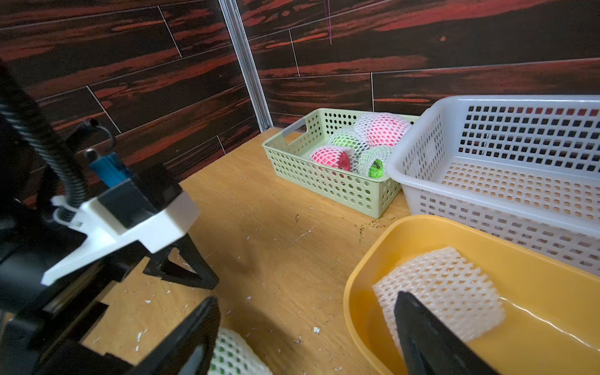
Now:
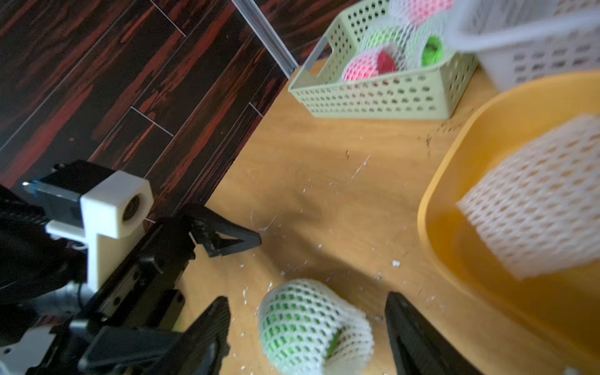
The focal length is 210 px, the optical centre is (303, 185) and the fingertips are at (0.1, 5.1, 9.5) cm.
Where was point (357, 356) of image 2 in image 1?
out of view
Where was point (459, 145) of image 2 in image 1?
[382, 240]
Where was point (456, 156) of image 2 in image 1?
[379, 248]
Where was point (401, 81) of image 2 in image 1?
[352, 179]
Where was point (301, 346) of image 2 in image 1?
out of view
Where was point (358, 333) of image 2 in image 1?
out of view
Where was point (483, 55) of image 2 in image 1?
[404, 186]
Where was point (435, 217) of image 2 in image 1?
[356, 293]
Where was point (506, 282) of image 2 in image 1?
[395, 360]
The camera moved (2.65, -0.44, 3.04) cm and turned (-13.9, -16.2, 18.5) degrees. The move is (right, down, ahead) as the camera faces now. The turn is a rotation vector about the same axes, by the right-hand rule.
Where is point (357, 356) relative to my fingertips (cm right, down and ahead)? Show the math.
Same point in image 1: out of view, so can't triangulate
Estimated depth: about 18.3 cm
Right of the camera: about 4.7 cm
Down from the camera: about 13.9 cm
From the fingertips = (right, down, depth) - fingertips = (4.7, 13.9, 18.3) - (0.1, 5.1, 9.5) = (4.6, 8.8, 8.8) cm
Would closing now pinch that exact spot? no
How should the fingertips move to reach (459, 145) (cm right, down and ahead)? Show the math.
Same point in image 1: (382, 240)
Lens distortion: small
Corrected for the turn = (382, 240) rotated by (13.9, 16.2, -18.5) degrees = (465, 151)
Disparity in x = 465 - 459 = 6 px, too small to triangulate
Estimated depth: about 17.4 cm
Right of the camera: about 12.9 cm
Down from the camera: about -3.1 cm
From the fingertips = (right, down, depth) - fingertips = (12.9, -3.1, 17.4) - (0.1, 5.1, 9.5) = (12.8, -8.2, 7.9) cm
Would closing now pinch that exact spot? no
